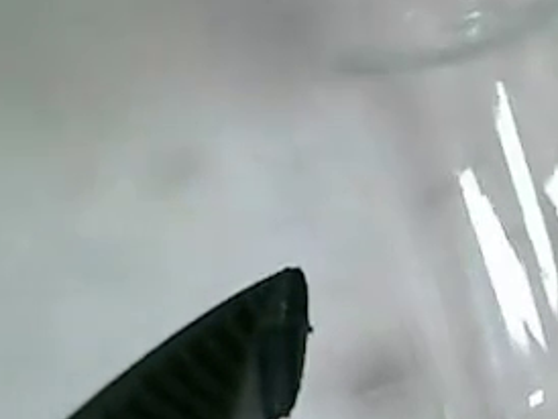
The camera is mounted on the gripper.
Q1. Distance of the spot at [273, 371] from camera < 68 mm?
A1. no

Q2. Would the spot at [5, 261] be more than 100 mm from the camera in this shot?
A2. yes

Q3. From the spot at [178, 281], how far is the spot at [5, 261] (millimetres)? A rough figure will do. Use a full sentence.
A3. The segment joining the spot at [178, 281] and the spot at [5, 261] has a length of 30 mm.

